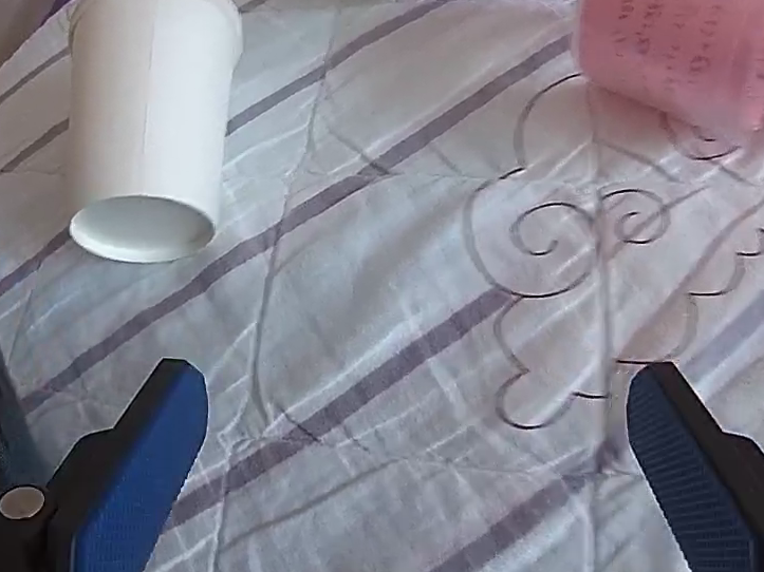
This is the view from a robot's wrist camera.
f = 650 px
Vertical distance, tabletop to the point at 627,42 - 0.035 metres
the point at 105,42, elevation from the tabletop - 0.061 metres
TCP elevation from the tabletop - 0.057 metres
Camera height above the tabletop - 0.183 metres
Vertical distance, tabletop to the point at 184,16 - 0.054 metres
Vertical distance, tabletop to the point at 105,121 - 0.052 metres
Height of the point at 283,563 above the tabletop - 0.000 metres
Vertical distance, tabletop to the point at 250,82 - 0.000 metres
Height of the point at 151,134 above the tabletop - 0.047 metres
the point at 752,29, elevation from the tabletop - 0.051 metres
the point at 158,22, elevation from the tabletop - 0.058 metres
